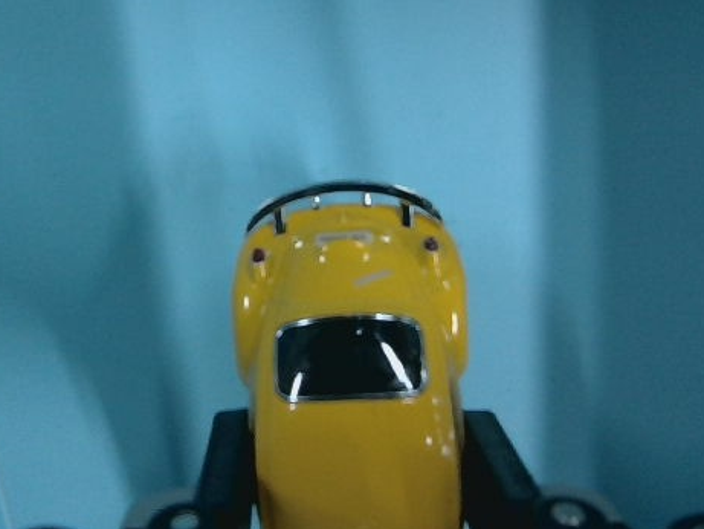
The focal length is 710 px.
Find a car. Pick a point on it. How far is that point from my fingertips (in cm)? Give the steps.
Where the fingertips would meet: at (353, 451), depth ≈ 16.0 cm
Car: at (350, 291), depth ≈ 13.1 cm
Ahead = object depth - fingertip depth = 13.1 - 16.0 = -2.9 cm
Right of the fingertips ≈ -0.3 cm
Down from the fingertips ≈ -4.0 cm
Straight-line distance = √(ahead² + right² + down²) = √((-2.9)² + (-0.3)² + (-4.0)²) = 4.9 cm
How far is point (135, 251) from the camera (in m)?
0.19
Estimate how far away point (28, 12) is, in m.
0.17
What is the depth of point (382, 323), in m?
0.13
